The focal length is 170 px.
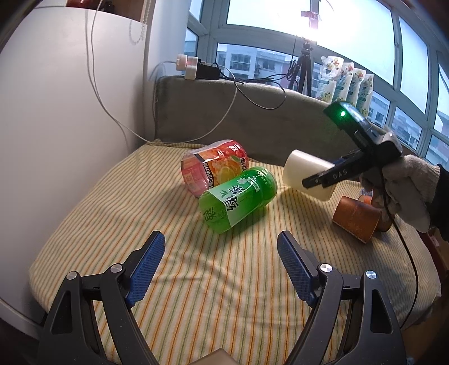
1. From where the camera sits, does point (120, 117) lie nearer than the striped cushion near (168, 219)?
Nope
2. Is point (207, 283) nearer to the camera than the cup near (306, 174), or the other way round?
Point (207, 283)
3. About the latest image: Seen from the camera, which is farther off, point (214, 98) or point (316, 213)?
Point (214, 98)
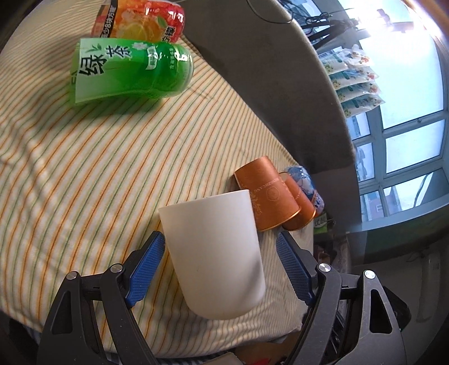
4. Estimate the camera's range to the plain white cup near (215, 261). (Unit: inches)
3.8 inches
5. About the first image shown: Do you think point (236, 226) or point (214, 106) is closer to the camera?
Point (236, 226)
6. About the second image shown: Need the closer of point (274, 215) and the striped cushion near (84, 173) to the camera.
The striped cushion near (84, 173)
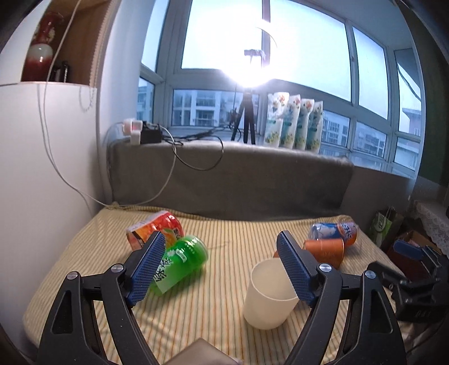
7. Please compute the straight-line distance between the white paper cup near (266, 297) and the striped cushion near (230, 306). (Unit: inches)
4.2 inches
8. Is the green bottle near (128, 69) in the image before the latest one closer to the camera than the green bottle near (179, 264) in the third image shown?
Yep
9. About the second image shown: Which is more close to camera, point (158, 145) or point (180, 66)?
Point (180, 66)
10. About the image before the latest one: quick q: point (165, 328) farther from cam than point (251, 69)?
Nope
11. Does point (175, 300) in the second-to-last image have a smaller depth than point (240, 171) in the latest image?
Yep
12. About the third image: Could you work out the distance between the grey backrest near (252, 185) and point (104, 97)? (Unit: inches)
22.6 inches
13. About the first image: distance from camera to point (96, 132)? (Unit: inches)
12.0 inches
